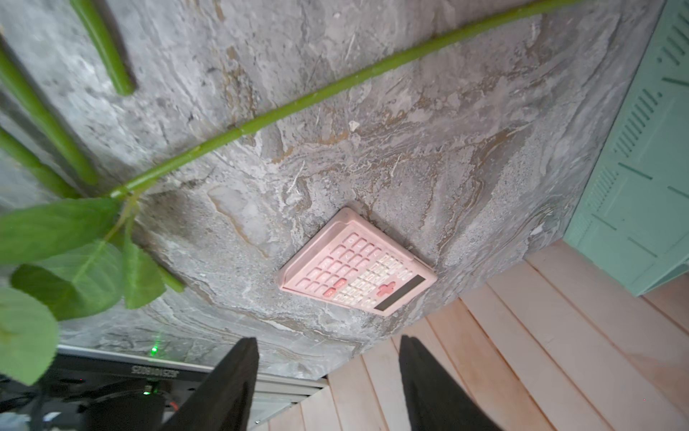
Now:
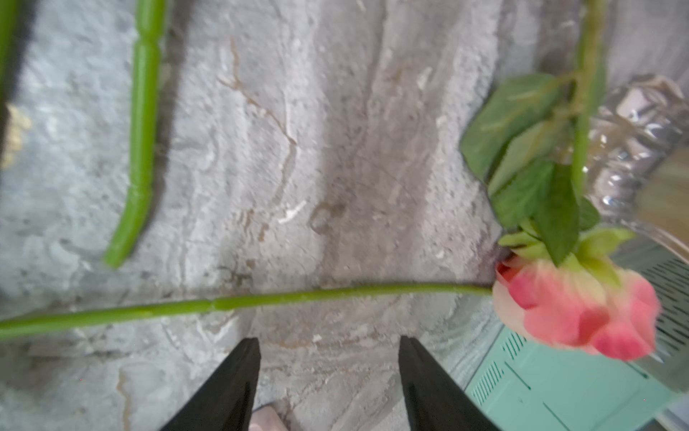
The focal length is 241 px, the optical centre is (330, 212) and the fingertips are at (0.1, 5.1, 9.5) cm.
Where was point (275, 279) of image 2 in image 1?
[268, 65]
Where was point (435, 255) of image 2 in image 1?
out of view
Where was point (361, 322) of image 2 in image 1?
[397, 90]
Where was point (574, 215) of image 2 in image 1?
out of view
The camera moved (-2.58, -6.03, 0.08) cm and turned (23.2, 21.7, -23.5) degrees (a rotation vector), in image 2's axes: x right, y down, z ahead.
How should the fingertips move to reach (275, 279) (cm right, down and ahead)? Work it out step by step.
In image 1: (268, 65)
Lens distortion: small, but non-square pixels can throw off triangulation
Estimated depth ≈ 11.0 cm
Right of the camera ≈ -2.5 cm
Down from the camera ≈ 2.9 cm
Offset = (right, down, depth) - fingertips = (-2.5, 2.9, 11.0) - (0.1, 5.1, 9.5) = (-2.6, -2.2, 1.5) cm
Between the fingers? no
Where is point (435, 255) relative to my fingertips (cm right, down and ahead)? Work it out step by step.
In image 1: out of view, so can't triangulate
Estimated depth ≈ 14.7 cm
Right of the camera = (x - centre x) * depth / focal length = (435 - 330) * 14.7 / 241 = 6.4 cm
Down from the camera = (y - centre y) * depth / focal length = (255 - 212) * 14.7 / 241 = 2.6 cm
Offset = (right, down, depth) - fingertips = (6.4, 2.6, 14.7) - (0.1, 5.1, 9.5) = (6.3, -2.5, 5.2) cm
Between the fingers? no
